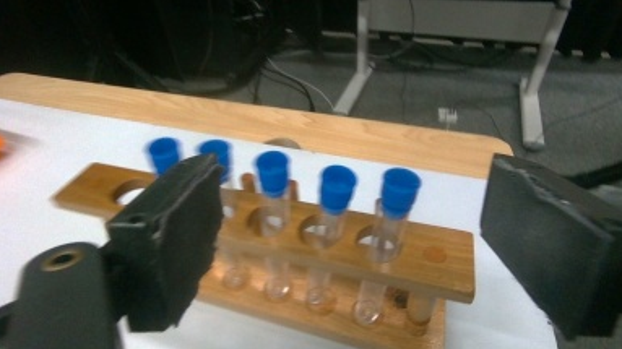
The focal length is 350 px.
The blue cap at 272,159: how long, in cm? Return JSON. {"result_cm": 2.2}
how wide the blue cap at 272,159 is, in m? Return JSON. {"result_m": 0.013}
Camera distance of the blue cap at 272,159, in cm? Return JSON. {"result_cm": 16.8}
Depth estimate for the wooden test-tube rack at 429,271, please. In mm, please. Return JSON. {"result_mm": 162}
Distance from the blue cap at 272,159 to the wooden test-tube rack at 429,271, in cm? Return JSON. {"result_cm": 9.0}
